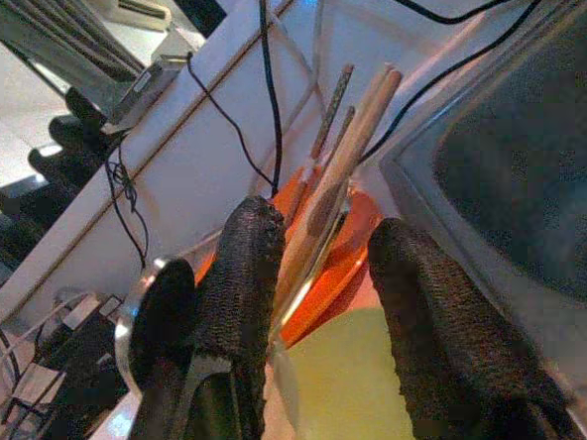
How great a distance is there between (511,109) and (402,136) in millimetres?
108

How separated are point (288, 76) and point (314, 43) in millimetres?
45

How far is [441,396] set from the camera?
0.210 feet

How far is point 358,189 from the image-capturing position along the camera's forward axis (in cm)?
40.7

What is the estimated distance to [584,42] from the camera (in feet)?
1.115

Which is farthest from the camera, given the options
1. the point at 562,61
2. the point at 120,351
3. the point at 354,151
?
the point at 562,61

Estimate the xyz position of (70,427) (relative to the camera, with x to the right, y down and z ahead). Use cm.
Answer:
(-21.3, 19.9, 37.9)

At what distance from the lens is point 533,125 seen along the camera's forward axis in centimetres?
35.9

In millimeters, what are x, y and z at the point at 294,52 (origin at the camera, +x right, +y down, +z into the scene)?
(1, -182, 428)

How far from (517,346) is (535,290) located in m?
0.109

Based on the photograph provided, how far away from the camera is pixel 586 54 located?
342 mm

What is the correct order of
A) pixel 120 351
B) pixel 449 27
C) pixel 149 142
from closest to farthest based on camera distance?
pixel 120 351 → pixel 449 27 → pixel 149 142

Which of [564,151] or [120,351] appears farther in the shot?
[564,151]

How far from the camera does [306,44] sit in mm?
425

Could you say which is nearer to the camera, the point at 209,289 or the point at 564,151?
the point at 209,289

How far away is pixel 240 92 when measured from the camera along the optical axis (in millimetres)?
450

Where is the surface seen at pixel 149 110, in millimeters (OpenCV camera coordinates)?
(-173, -131, 472)

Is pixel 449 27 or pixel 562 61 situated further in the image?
pixel 449 27

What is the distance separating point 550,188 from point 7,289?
0.734m

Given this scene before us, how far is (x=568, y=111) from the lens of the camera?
35.5 cm

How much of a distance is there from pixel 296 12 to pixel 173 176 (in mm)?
244

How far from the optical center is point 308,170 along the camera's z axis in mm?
356

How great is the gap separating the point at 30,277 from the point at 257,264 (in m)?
0.653
